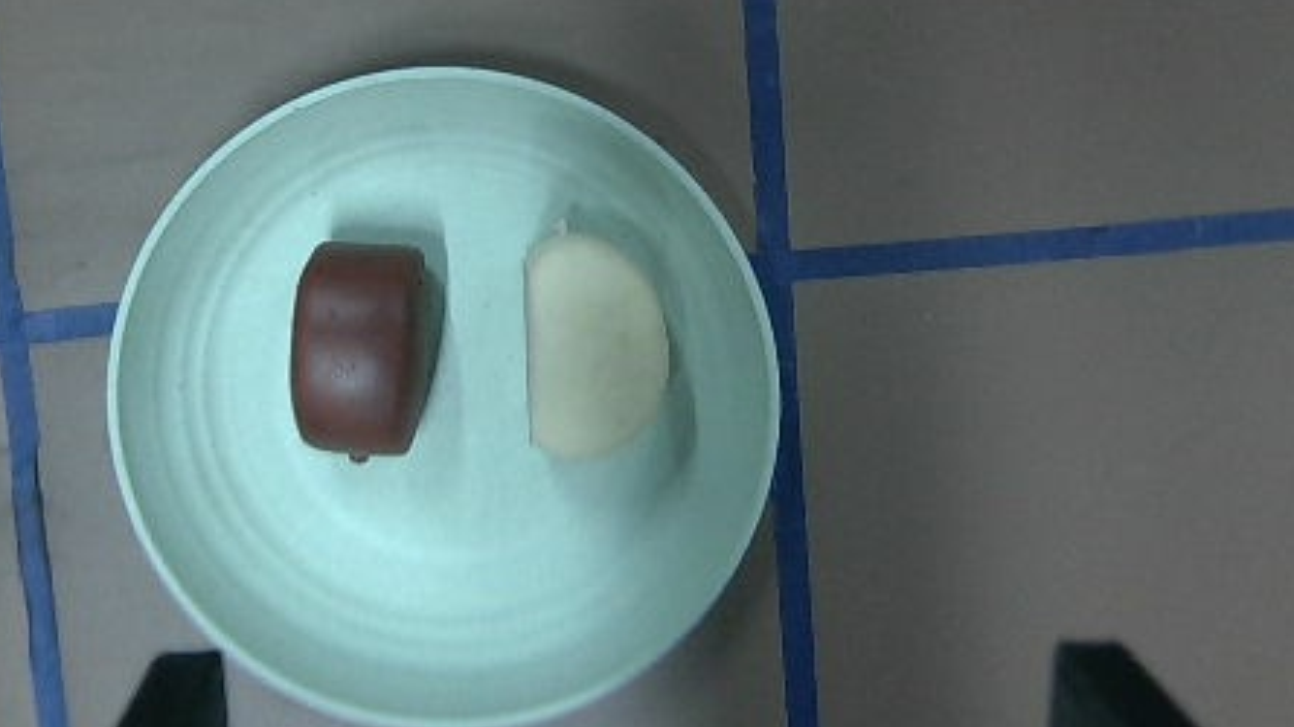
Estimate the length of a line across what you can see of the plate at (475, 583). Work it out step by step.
Actual span ≈ 20.1 cm
Edge pixels: (109, 399), (777, 399)
Span in the image = 777 - 109 = 668 px
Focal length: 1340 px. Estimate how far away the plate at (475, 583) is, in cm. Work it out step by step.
Distance = focal length · actual span / span in the image = 1340 · 20.1 / 668 = 40.3 cm
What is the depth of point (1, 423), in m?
0.433
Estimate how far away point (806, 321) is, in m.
0.424
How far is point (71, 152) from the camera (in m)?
0.424
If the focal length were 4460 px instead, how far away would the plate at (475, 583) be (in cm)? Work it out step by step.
Distance = focal length · actual span / span in the image = 4460 · 20.1 / 668 = 134.2 cm
